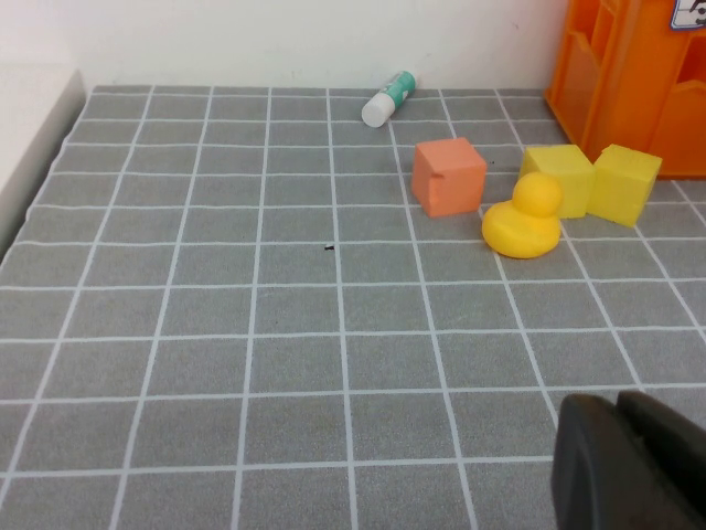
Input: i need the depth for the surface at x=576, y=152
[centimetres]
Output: Approx. 43.8 cm.
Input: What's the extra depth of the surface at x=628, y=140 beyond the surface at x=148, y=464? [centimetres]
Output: Approx. 16.8 cm.
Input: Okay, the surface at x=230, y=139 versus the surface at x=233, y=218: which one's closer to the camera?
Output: The surface at x=233, y=218.
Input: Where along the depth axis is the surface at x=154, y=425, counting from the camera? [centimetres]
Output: Approx. 30.9 cm.
